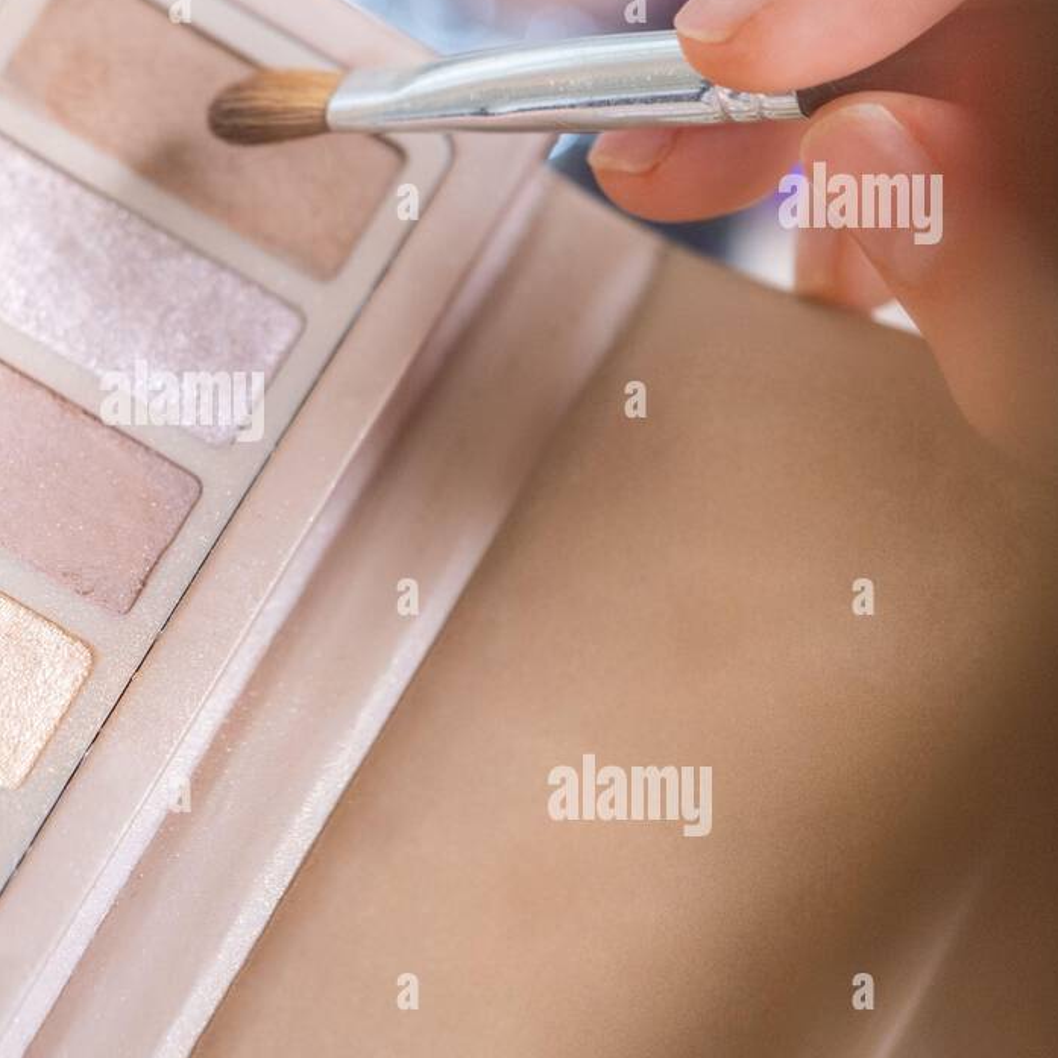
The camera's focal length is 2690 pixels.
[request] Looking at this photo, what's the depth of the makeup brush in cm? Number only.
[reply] 21.9
